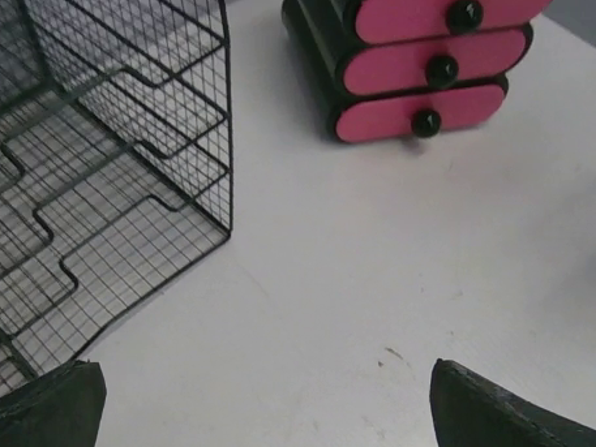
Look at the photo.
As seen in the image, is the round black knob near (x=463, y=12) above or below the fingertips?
The round black knob near (x=463, y=12) appears above the fingertips in the image.
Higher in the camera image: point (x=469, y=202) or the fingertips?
Point (x=469, y=202) is higher in the camera image.
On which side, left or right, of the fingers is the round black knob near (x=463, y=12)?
I'd say right.
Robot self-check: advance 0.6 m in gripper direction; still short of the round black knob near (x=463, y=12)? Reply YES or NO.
NO
